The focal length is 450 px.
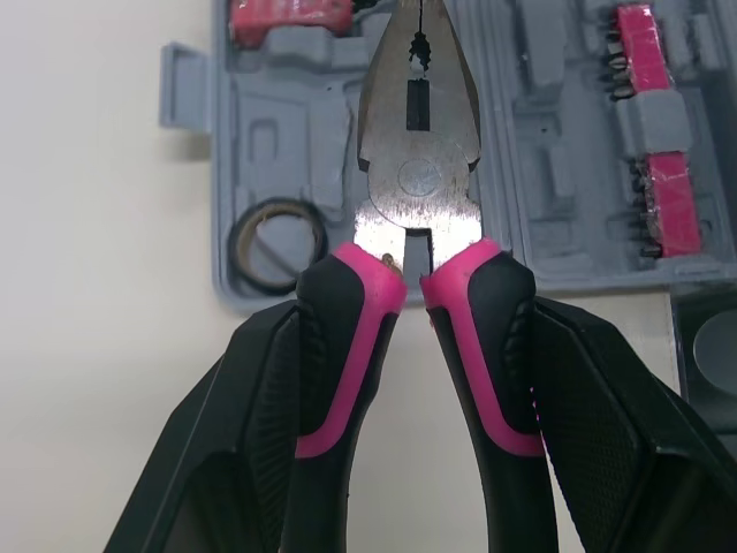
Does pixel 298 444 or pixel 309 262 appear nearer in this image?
pixel 298 444

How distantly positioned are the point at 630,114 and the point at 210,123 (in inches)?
7.47

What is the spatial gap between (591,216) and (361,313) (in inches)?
6.22

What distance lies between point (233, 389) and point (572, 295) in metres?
0.18

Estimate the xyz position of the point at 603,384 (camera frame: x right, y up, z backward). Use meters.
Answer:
(0.033, -0.016, -0.064)

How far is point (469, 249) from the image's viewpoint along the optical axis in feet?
0.30

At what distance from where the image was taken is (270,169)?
0.20 metres

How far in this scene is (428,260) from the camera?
0.322 feet

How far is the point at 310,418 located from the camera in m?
0.09

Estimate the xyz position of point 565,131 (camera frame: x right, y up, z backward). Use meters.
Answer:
(0.091, 0.066, -0.211)

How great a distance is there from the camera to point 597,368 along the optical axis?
0.216 ft

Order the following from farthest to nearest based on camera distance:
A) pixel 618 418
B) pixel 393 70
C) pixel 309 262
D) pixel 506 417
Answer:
pixel 309 262
pixel 393 70
pixel 506 417
pixel 618 418

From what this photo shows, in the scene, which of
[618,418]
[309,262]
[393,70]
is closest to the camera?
[618,418]

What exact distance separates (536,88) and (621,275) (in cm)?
9.4

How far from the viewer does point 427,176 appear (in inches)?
3.96

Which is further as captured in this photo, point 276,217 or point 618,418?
point 276,217

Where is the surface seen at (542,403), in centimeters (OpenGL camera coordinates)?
(3.1, -2.3, -8.1)

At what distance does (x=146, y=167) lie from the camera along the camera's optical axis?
0.22 metres

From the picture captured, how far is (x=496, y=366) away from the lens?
8.4cm

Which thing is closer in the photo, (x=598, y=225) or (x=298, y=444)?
(x=298, y=444)

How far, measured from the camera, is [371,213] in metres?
0.10

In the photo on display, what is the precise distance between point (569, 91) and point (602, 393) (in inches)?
7.58
